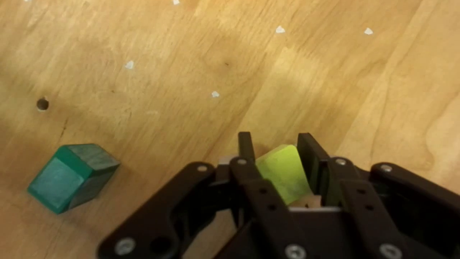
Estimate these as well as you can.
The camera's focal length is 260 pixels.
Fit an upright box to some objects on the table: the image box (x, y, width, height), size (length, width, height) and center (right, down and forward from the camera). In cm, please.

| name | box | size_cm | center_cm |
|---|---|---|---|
| green block | [28, 144, 92, 70] | [4.0, 3.0, 4.0] | [-10.5, 3.2, 18.8] |

